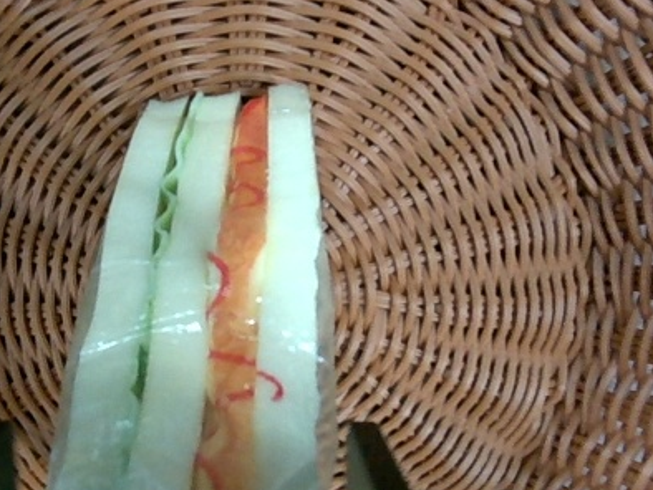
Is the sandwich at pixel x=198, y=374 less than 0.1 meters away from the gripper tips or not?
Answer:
yes
